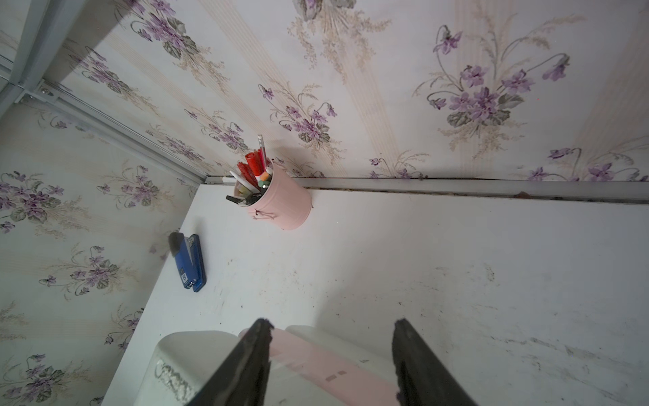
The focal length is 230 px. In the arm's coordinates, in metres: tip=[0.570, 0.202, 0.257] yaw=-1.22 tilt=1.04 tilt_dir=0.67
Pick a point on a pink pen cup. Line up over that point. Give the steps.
Pink pen cup: at (284, 204)
Spot straight below the gripper: (421, 334)
Offset right in the picture ≈ -0.184 m
Offset up in the picture ≈ 0.186 m
Picture right, in the arm's axes = (cos(yaw), sin(yaw)) = (cos(-1.22), sin(-1.22)) = (0.344, -0.939)
Picture up, in the arm's axes = (-sin(yaw), cos(yaw)) = (0.939, 0.344)
Move = offset right × picture right + offset up × picture up = -0.184 × (0.344, -0.939) + 0.186 × (0.939, 0.344) = (0.111, 0.237) m
Goal = tip + move = (0.570, 0.202) + (0.111, 0.237) = (0.681, 0.439) m
Length of the move = √(0.111² + 0.237²) = 0.262 m
Lined up already (within 0.02 m)? 0.262 ≥ 0.02, so no
